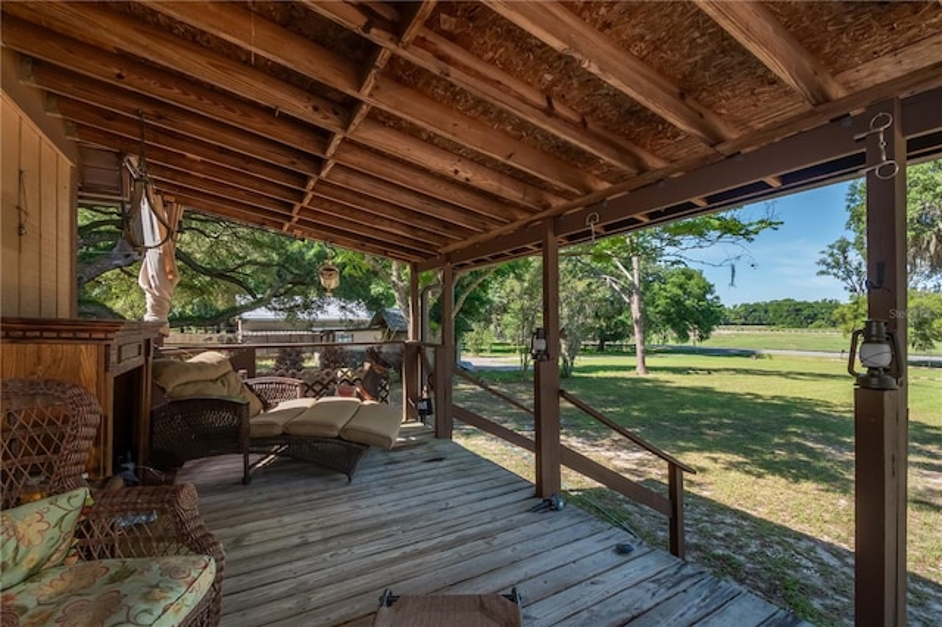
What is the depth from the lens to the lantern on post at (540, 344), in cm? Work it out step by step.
Opposite edges: (539, 327), (539, 361)
True size across the line of sight ≈ 28.9 cm
Size in the image = 361 - 327 = 34 px
Focal length ≈ 390 px
Depth = focal length · true size / size in the image = 390 · 28.9 / 34 = 331.5 cm
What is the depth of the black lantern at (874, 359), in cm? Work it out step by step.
Opposite edges: (874, 319), (874, 389)
True size across the line of sight ≈ 26.9 cm
Size in the image = 389 - 319 = 70 px
Depth = focal length · true size / size in the image = 390 · 26.9 / 70 = 149.9 cm
